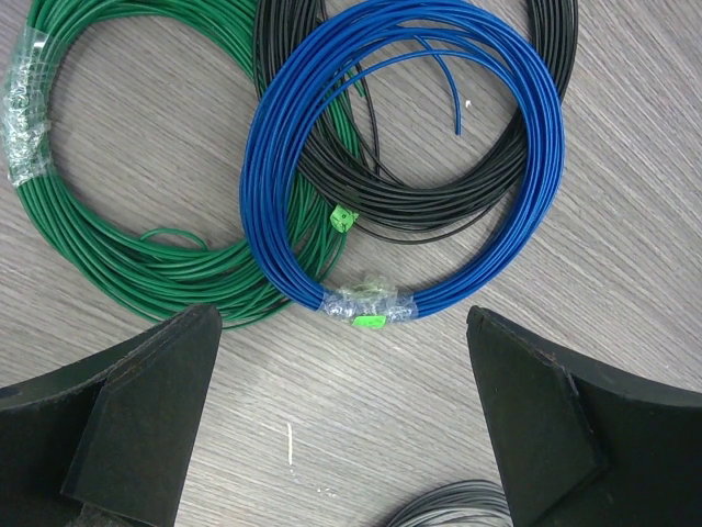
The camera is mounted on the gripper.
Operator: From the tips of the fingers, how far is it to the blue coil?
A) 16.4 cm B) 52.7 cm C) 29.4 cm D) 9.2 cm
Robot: D
